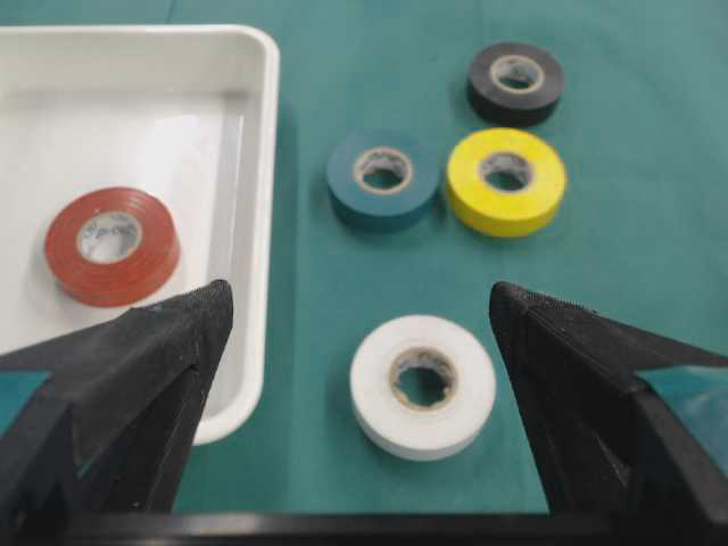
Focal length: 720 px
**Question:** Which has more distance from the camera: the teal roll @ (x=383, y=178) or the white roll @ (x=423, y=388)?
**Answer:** teal roll

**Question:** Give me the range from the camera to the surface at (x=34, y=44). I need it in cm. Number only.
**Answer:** 49.6

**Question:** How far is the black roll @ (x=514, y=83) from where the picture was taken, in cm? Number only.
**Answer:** 53.1

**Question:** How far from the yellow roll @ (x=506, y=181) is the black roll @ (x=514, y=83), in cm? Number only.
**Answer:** 9.4

